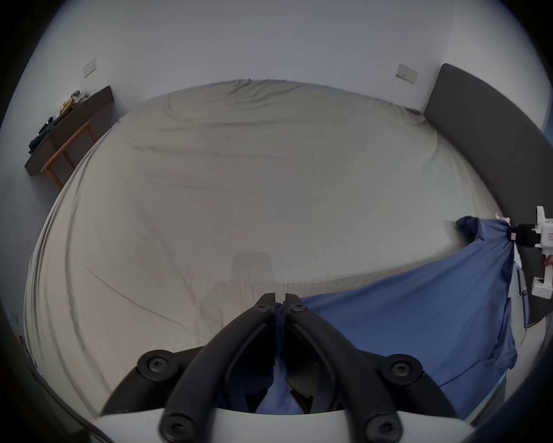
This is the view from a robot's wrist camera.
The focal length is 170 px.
Q1. What is the depth value of pixel 268,162 in inches?
A1. It's 13.1 inches away.

Q2. Quick one: pixel 376,105 or pixel 236,119, which is farther out from the camera?
A2. Pixel 376,105 is the more distant one.

Q3. Compute the depth of pixel 273,83 in camera coordinates. In inches, please.
A3. Pixel 273,83 sits about 28.8 inches away.

Q4. Let me know the depth of pixel 193,333. In inches, please.
A4. Pixel 193,333 sits about 6.6 inches away.

Q5. Which is farther away in this picture, pixel 367,328 or pixel 265,127?
A5. Pixel 265,127, by depth.

Q6. Between pixel 265,127 and pixel 236,119, what's the distance in inches?
A6. It's about 4.2 inches.

